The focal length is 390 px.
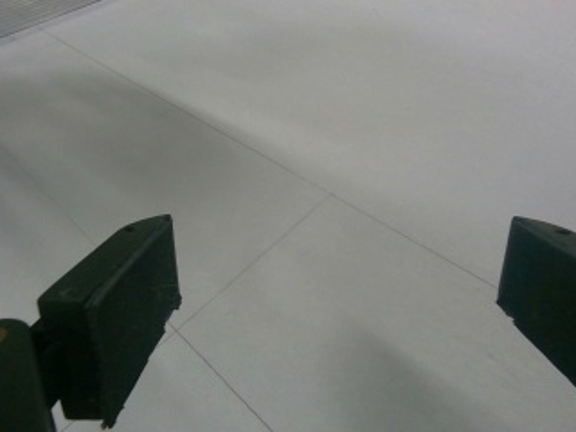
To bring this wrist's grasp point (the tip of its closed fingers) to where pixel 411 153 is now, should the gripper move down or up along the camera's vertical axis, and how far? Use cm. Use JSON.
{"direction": "up", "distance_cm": 3.9}

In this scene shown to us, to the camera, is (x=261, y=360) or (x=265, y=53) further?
(x=265, y=53)

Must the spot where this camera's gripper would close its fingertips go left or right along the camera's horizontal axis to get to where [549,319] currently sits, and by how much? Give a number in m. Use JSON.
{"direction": "right", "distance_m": 0.039}

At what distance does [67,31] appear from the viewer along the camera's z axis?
35.3cm

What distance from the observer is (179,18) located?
350mm

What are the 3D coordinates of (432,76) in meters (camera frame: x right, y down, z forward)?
(0.094, -0.091, 0.250)

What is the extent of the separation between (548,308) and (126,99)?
26.8 cm

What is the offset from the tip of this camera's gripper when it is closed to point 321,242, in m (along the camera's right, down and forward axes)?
(0.002, 0.005, 0.061)

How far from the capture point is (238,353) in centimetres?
14.3

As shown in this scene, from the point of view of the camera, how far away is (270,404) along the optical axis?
130mm

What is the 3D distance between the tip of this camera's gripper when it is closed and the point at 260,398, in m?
0.063

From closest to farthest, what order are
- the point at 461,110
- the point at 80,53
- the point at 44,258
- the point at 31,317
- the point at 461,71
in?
1. the point at 31,317
2. the point at 44,258
3. the point at 461,110
4. the point at 461,71
5. the point at 80,53

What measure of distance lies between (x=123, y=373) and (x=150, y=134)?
19.1cm

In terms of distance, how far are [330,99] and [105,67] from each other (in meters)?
0.180

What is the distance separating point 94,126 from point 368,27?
0.700ft

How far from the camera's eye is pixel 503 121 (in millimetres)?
215

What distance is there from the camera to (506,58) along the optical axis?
0.257 meters

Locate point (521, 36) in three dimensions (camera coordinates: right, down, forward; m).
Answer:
(0.169, -0.130, 0.275)

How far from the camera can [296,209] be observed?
0.613 ft

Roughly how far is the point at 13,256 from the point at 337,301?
0.495 feet

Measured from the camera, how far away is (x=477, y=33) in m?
0.284

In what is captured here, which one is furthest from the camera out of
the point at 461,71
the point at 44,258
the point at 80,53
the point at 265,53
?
the point at 80,53

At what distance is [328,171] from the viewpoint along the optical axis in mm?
201

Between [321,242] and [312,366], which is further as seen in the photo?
[321,242]

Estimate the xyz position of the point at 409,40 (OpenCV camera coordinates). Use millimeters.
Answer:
(90, -130, 285)

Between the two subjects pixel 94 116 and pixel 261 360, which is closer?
pixel 261 360

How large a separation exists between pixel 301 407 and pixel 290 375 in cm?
1.1
